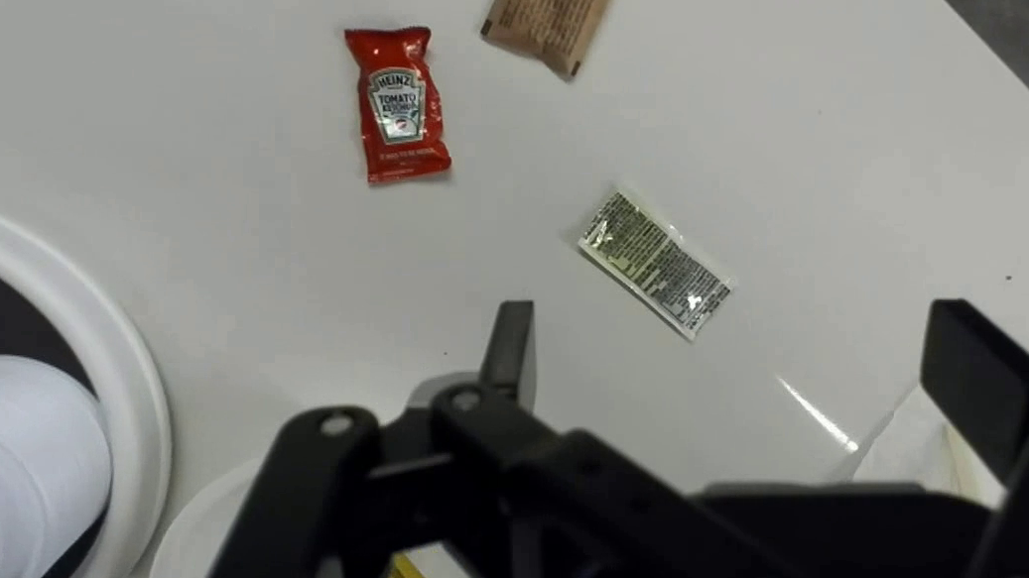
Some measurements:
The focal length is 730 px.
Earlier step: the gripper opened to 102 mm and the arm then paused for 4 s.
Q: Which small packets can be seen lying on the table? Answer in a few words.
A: Ketchup packet, brown packet, silvery printed packet
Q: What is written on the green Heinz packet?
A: The Heinz packet is red rather than green, and it reads "Heinz Tomato Ketchup".
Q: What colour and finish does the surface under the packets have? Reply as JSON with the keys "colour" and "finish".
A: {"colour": "white", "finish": "glossy"}
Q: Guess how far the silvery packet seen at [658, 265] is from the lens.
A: 364 mm
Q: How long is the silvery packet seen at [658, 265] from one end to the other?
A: 80 mm
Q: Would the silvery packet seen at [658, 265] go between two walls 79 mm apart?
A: Yep
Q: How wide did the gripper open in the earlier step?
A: The gripper opened to 102 mm.
